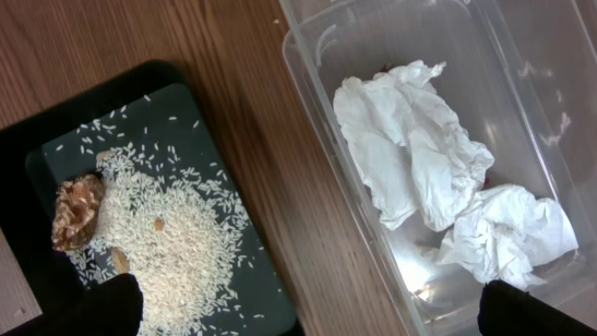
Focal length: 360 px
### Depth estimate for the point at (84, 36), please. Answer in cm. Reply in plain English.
The point at (84, 36) has a depth from the camera of 32.7 centimeters.

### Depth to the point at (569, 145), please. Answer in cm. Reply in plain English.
Relative to the camera, the point at (569, 145) sits at a depth of 30.3 centimeters.

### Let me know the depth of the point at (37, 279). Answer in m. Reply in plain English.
From the lens, the point at (37, 279) is about 0.297 meters away.

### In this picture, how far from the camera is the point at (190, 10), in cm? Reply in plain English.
The point at (190, 10) lies at roughly 32.3 centimeters from the camera.

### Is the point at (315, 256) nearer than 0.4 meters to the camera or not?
Yep

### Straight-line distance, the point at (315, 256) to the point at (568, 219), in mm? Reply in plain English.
The Euclidean distance from the point at (315, 256) to the point at (568, 219) measures 232 millimeters.

